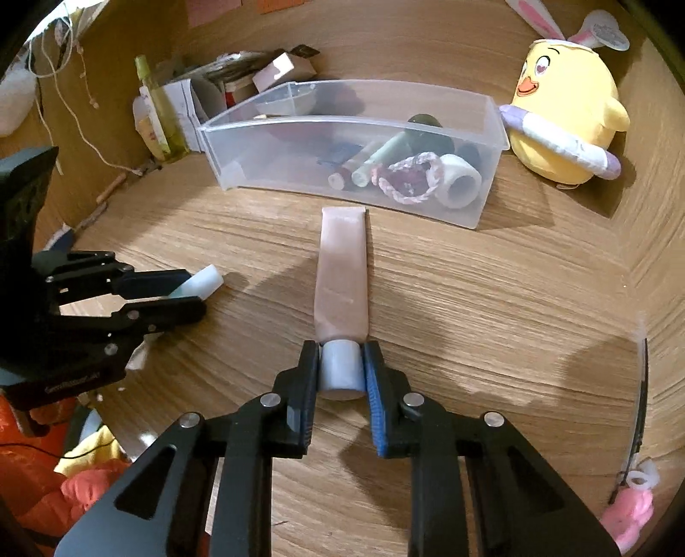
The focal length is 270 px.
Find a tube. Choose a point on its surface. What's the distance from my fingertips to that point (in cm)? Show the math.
Where the fingertips would meet: pixel (339, 357), depth ~ 12.9 cm
Tube: pixel (341, 294), depth ~ 14.2 cm
Forward = object depth - fingertip depth = 14.2 - 12.9 = 1.3 cm
Right of the fingertips ~ 0.1 cm
Down from the fingertips ~ -3.1 cm
Total distance = sqrt(forward**2 + right**2 + down**2) = sqrt(1.3**2 + 0.1**2 + (-3.1)**2) = 3.4 cm
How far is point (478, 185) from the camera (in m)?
0.146
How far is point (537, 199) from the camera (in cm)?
19.4
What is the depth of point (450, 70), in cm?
25.2
